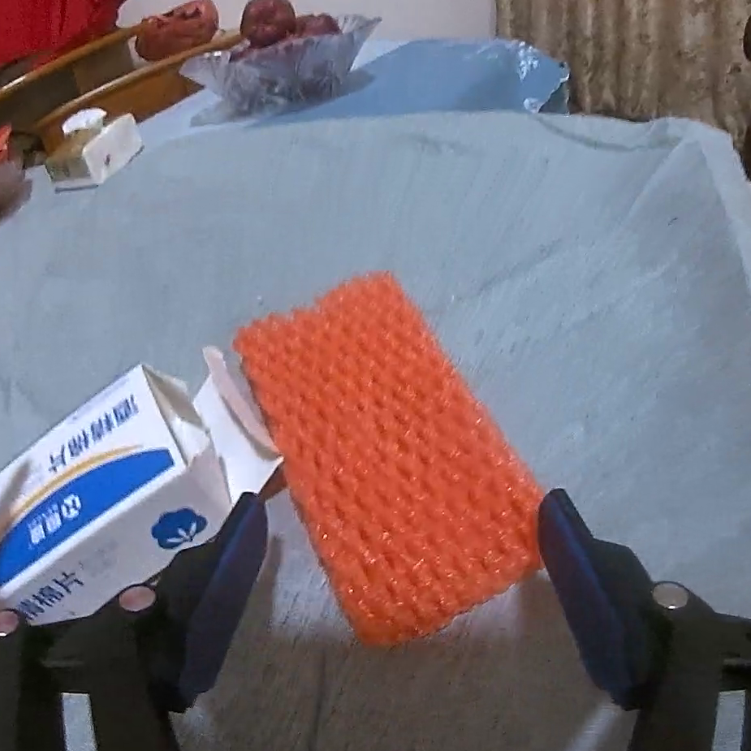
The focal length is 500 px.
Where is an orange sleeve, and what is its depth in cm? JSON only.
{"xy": [394, 456], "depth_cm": 14.6}
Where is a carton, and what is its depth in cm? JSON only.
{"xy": [92, 504], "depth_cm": 12.3}
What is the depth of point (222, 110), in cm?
61.4
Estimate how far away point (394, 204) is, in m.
0.285
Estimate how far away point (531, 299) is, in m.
0.209
